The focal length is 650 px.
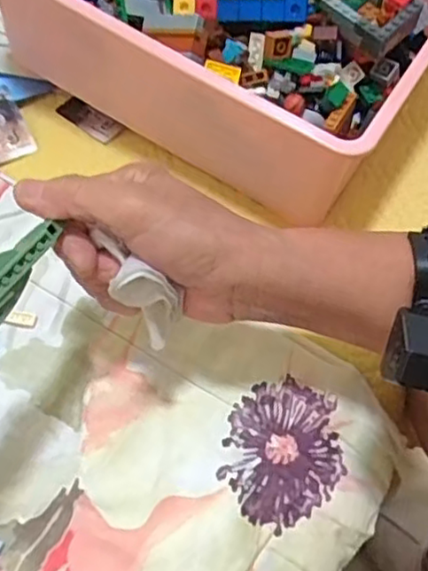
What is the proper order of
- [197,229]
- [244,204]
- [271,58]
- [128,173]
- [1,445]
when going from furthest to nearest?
[244,204] > [271,58] > [1,445] > [128,173] > [197,229]

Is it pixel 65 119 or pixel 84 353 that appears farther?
pixel 65 119

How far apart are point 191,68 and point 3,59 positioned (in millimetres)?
208

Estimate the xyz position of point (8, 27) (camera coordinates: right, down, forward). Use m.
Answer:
(-0.155, -0.195, 0.482)

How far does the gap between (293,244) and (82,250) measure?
103 millimetres

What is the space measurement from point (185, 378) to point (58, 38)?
0.251 metres

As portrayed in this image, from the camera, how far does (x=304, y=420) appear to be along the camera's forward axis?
1.256ft

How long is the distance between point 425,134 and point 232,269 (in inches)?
11.11

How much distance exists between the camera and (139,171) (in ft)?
1.101

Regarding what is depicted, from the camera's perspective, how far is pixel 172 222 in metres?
0.302

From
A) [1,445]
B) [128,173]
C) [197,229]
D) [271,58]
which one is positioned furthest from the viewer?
[271,58]

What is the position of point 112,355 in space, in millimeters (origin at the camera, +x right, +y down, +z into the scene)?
(-62, 42, 407)

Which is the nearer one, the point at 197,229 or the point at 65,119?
the point at 197,229

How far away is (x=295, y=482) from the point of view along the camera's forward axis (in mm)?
373

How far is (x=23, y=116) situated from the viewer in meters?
0.510

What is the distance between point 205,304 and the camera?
0.330m

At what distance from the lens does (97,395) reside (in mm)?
394

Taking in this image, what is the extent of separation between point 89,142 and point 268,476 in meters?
0.283

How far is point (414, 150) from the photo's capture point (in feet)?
1.644

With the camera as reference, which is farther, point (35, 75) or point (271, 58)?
point (35, 75)

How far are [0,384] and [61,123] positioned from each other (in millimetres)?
216

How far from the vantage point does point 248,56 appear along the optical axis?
439 mm

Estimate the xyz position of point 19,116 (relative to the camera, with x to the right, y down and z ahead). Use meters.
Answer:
(-0.152, -0.132, 0.504)
